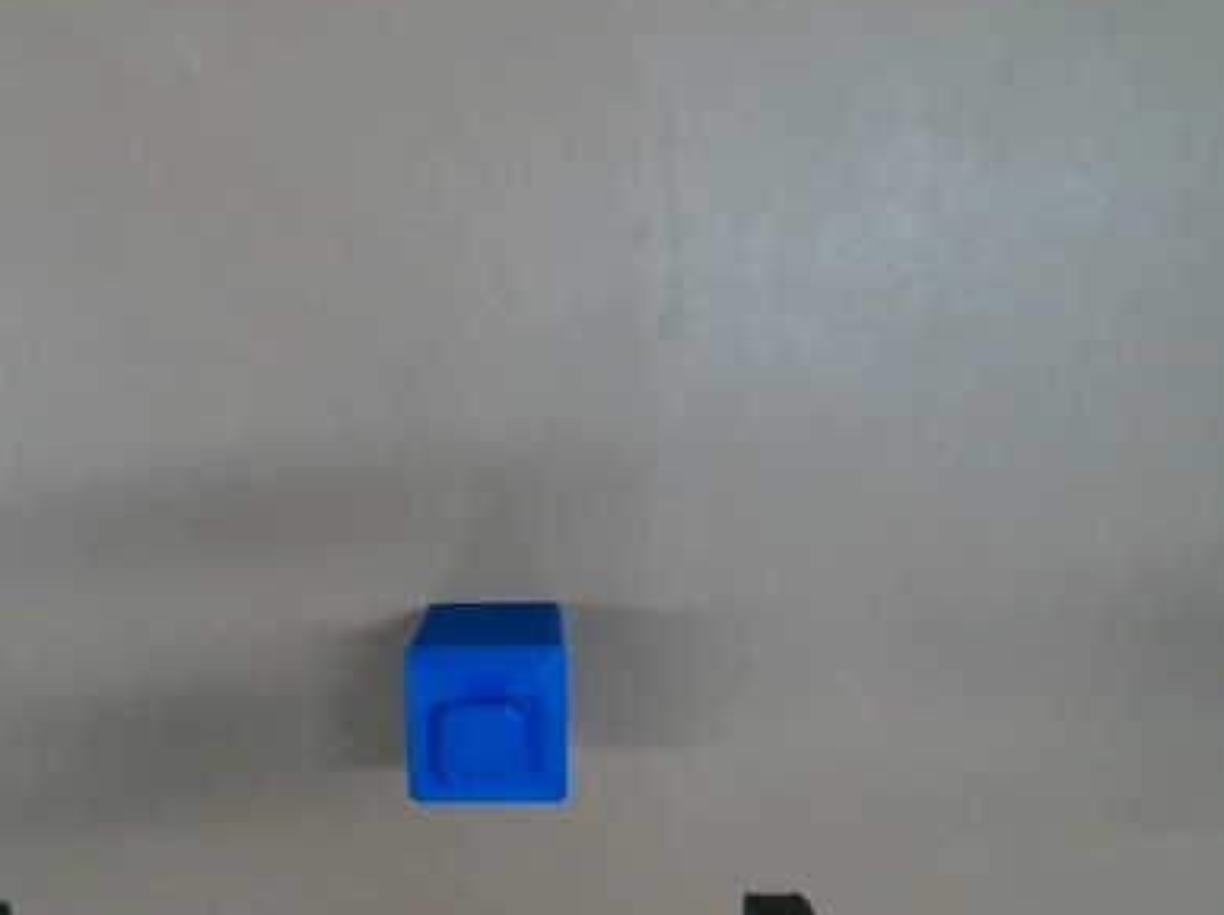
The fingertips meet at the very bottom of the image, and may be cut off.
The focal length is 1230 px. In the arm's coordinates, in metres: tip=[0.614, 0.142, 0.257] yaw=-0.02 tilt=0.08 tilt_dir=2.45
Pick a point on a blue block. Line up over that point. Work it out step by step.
Blue block: at (488, 665)
Going straight down, the gripper lands at: (496, 564)
Offset right in the image ~ 0.001 m
Offset up in the image ~ -0.018 m
Image right, in the arm's axes = (cos(yaw), sin(yaw)) = (cos(-0.02), sin(-0.02)) = (1.000, -0.020)
Image up, in the arm's axes = (-sin(yaw), cos(yaw)) = (0.020, 1.000)
Move = offset right * image right + offset up * image up = 0.001 * (1.000, -0.020) + (-0.018) * (0.020, 1.000) = (0.001, -0.018) m
New position = tip + move = (0.614, 0.142) + (0.001, -0.018) = (0.615, 0.124) m
Length of the move = sqrt(0.001**2 + (-0.018)**2) = 0.018 m
Lined up already (within 0.02 m)? 0.018 < 0.02, so yes
